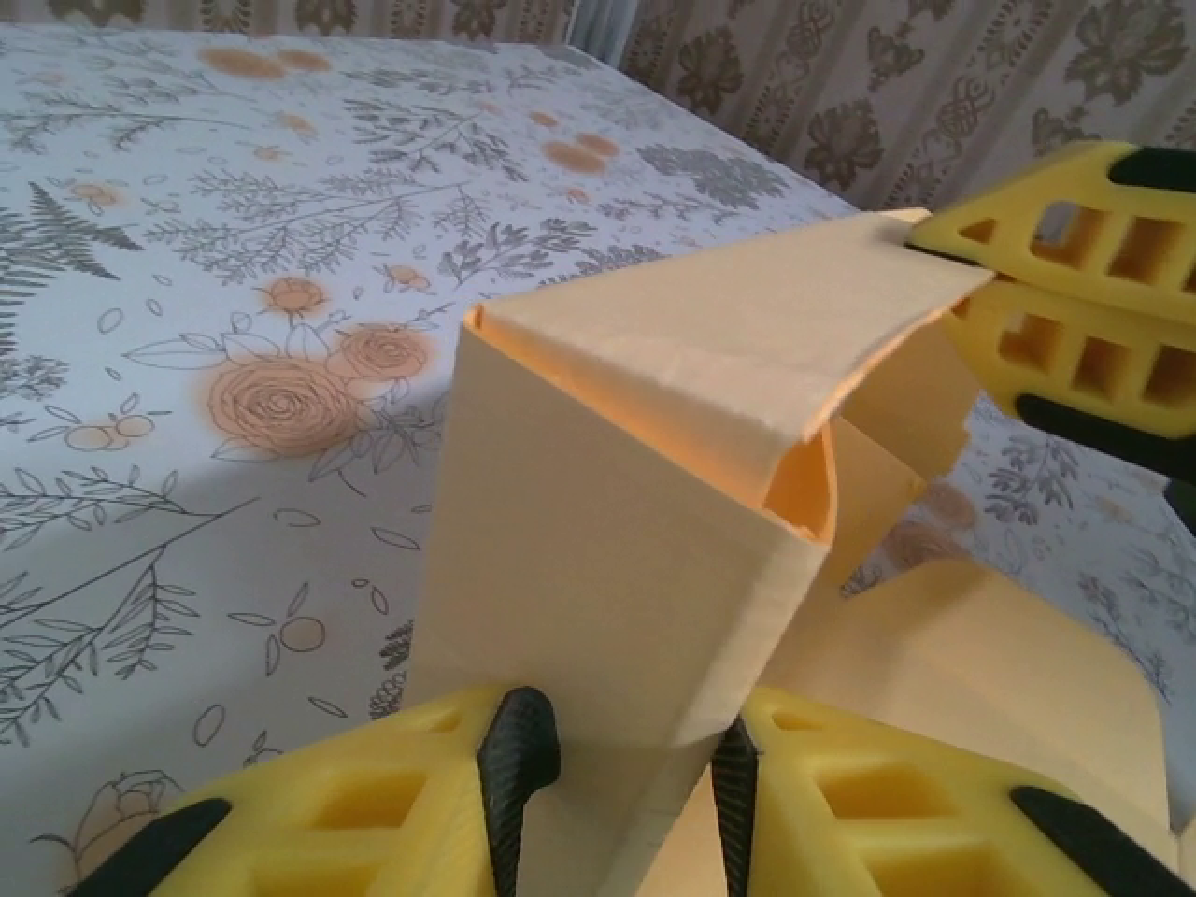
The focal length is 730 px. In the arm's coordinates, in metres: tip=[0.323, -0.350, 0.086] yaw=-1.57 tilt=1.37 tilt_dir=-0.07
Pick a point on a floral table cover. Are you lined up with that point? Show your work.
Floral table cover: pixel (255, 232)
Going straight down, the gripper lands at: (618, 716)
Gap right in the image ≈ -0.120 m
Gap up in the image ≈ 0.209 m
Image right, in the arm's axes = (cos(yaw), sin(yaw)) = (cos(-1.57), sin(-1.57)) = (0.001, -1.000)
Image up, in the arm's axes = (-sin(yaw), cos(yaw)) = (1.000, 0.001)
Move = gap right × image right + gap up × image up = -0.120 × (0.001, -1.000) + 0.209 × (1.000, 0.001) = (0.209, 0.120) m
Goal = tip + move = (0.323, -0.350) + (0.209, 0.120) = (0.532, -0.230) m
Distance to move = √(0.209² + 0.120²) = 0.241 m
Lined up (within 0.02 m)? 0.241 ≥ 0.02, so no
